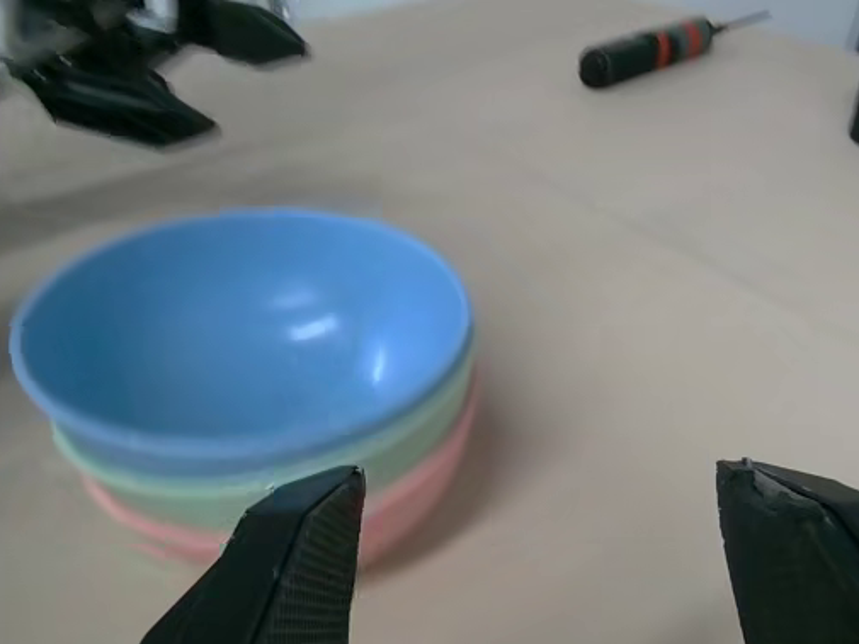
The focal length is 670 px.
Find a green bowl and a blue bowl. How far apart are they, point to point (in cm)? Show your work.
Green bowl: at (194, 502), depth ≈ 18.0 cm
Blue bowl: at (334, 322), depth ≈ 26.8 cm
Difference across the image ≈ 6.3 cm
Depth difference = 26.8 - 18.0 = 8.8 cm
Total distance = √(difference across the image² + depth difference²) = √(6.3² + 8.8²) = 10.8 cm
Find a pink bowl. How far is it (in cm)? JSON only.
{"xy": [407, 502], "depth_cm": 21.1}
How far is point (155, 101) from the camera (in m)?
0.301
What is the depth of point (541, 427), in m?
0.279
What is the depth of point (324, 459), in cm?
18.0
